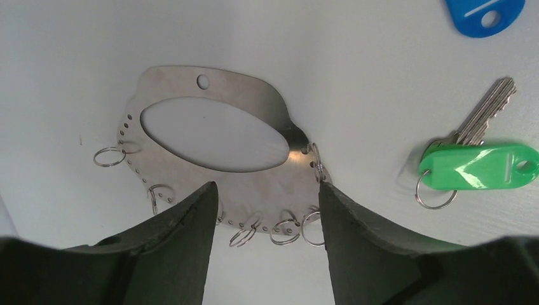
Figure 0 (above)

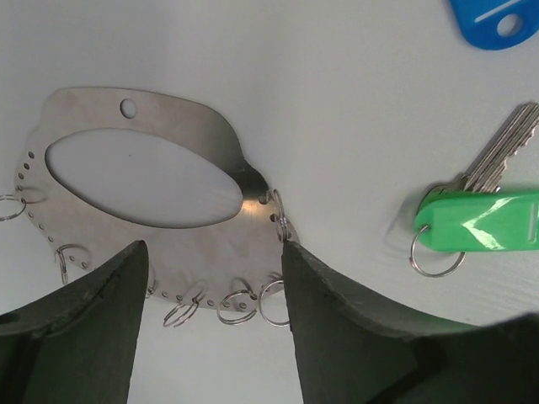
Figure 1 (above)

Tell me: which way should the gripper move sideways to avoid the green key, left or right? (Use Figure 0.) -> left
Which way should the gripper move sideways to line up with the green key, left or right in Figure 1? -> right
